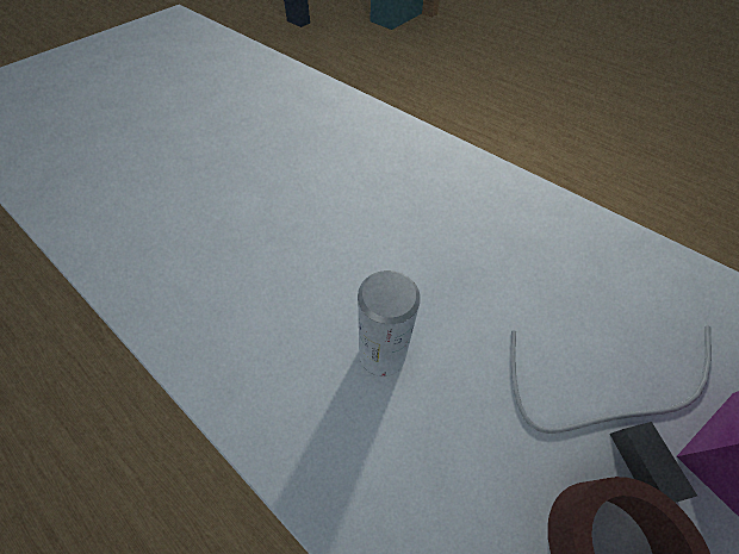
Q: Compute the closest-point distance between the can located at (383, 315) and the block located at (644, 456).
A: 0.220 meters.
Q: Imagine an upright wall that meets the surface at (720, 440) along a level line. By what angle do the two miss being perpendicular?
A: 90°.
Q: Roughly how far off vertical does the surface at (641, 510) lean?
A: 0°.
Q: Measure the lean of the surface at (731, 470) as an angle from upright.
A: 0°.
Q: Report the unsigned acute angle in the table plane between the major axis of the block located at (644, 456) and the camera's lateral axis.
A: 77°.
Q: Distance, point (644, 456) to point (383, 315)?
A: 0.283 meters.
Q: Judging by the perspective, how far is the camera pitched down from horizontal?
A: 56°.
